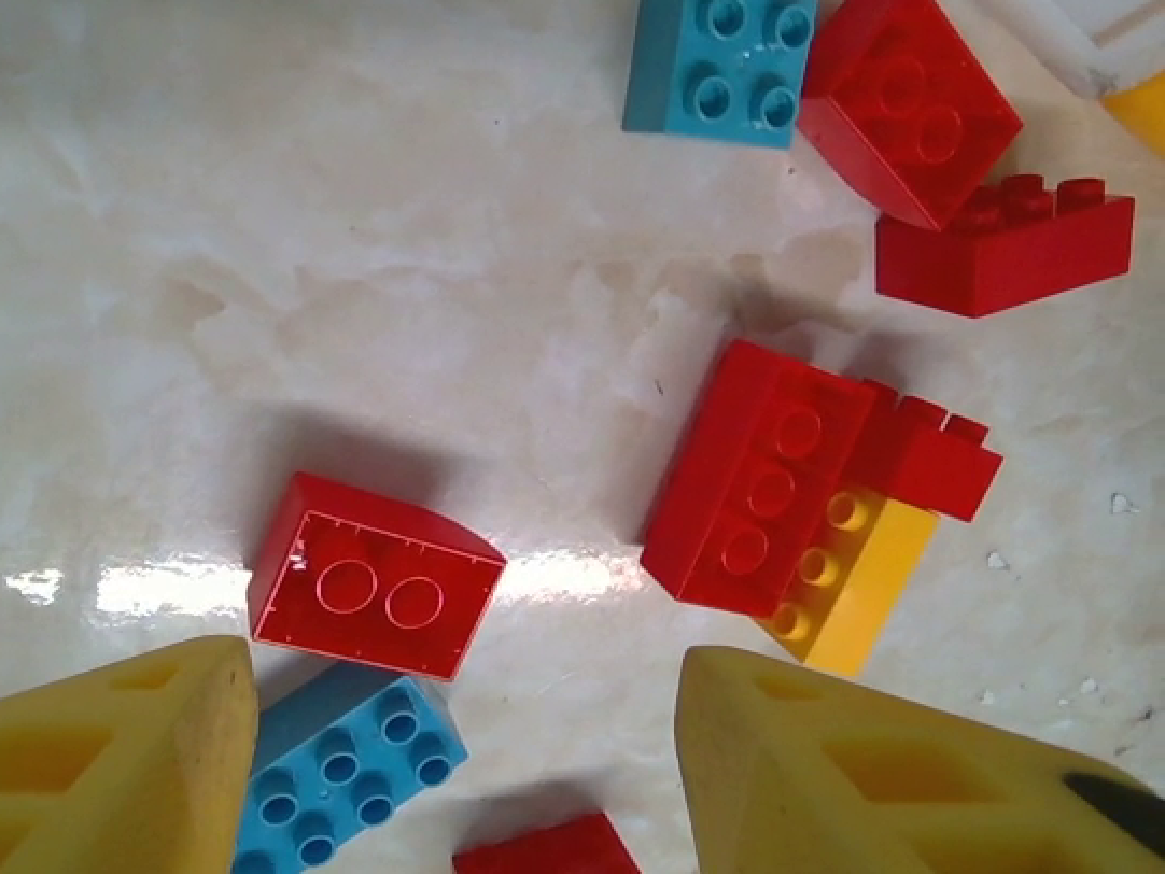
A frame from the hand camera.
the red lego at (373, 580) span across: 3.5 cm
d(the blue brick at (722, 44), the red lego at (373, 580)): 13.3 cm
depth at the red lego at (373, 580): 18.1 cm
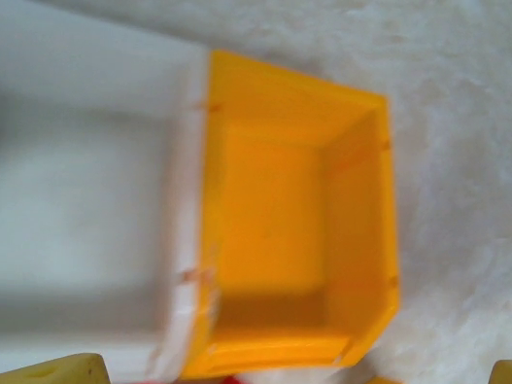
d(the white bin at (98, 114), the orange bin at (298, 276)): 17.7 cm
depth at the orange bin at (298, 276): 29.0 cm
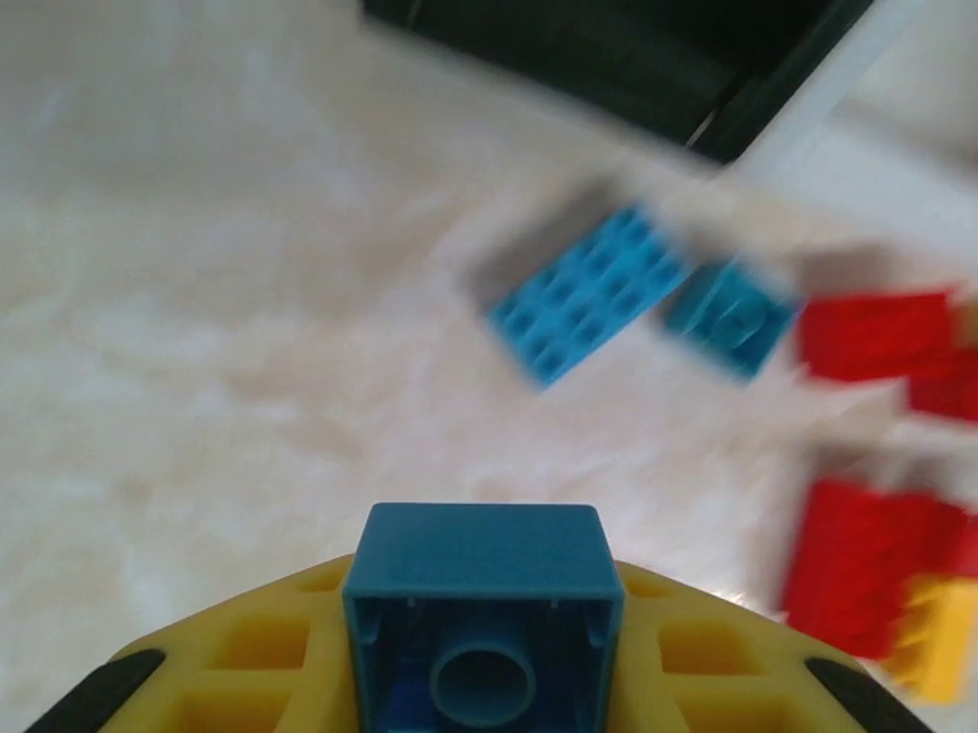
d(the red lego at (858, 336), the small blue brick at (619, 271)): 9.1 cm
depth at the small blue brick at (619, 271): 19.4 cm
